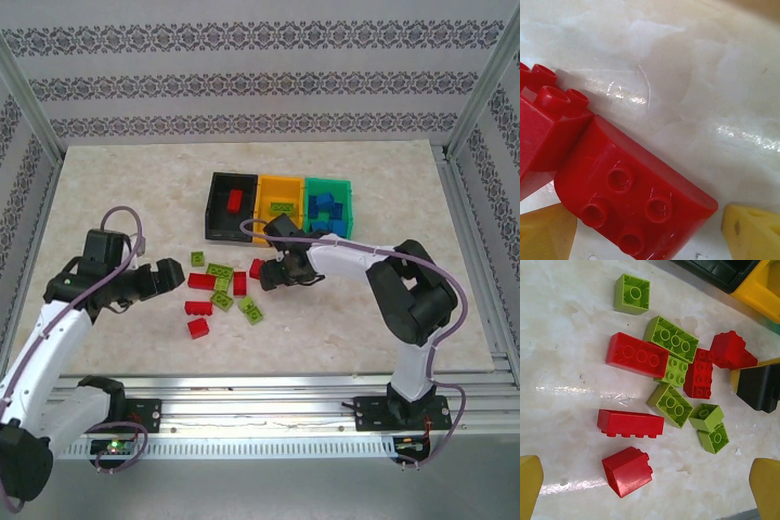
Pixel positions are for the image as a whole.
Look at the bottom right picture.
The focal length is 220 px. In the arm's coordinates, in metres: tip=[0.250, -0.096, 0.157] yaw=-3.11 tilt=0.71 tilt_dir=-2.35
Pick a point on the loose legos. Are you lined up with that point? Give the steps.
Loose legos: pixel (676, 372)
Where the gripper would land if lowered vertically: (568, 423)
Offset right in the image ≈ 0.117 m
Offset up in the image ≈ 0.054 m
Image right, in the arm's axes = (cos(yaw), sin(yaw)) = (cos(-3.11), sin(-3.11)) = (-1.000, -0.032)
Image up, in the arm's axes = (-sin(yaw), cos(yaw)) = (0.032, -1.000)
Move = offset right × image right + offset up × image up = 0.117 × (-1.000, -0.032) + 0.054 × (0.032, -1.000) = (-0.115, -0.058) m
Target = tip + move = (0.250, -0.096) + (-0.115, -0.058) = (0.135, -0.154) m
Length of the move = √((-0.115)² + (-0.058)²) = 0.129 m
Lined up (within 0.02 m)? 0.129 ≥ 0.02, so no
